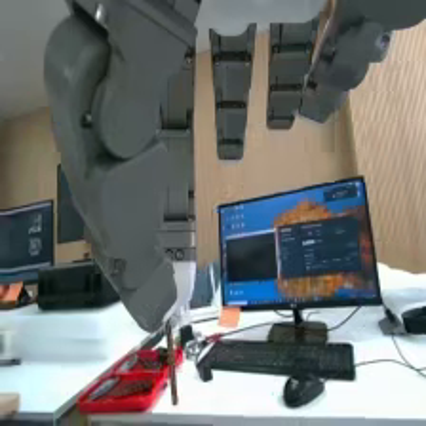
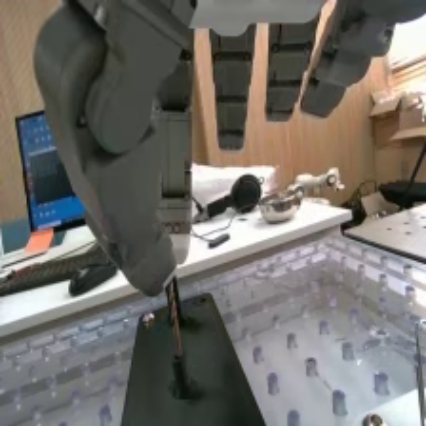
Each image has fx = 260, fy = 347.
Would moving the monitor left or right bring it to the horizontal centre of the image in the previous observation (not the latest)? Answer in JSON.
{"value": "left"}
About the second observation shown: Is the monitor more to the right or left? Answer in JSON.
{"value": "left"}
